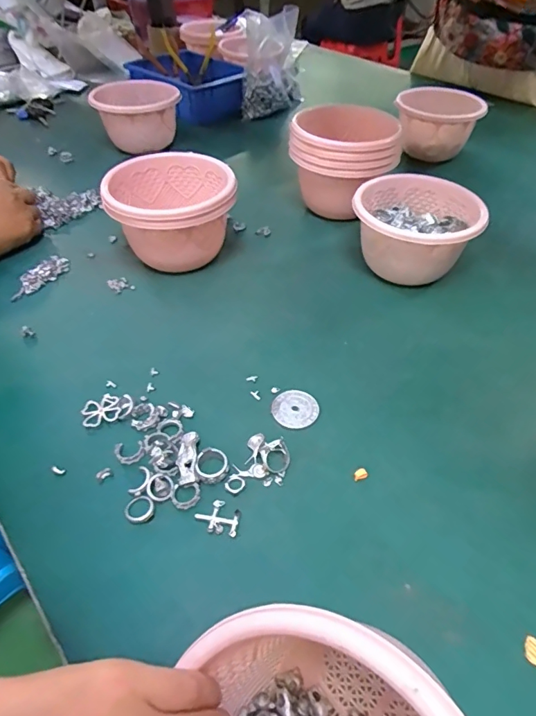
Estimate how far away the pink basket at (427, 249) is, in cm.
56.1
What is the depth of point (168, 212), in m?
0.506
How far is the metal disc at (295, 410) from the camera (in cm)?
41.9
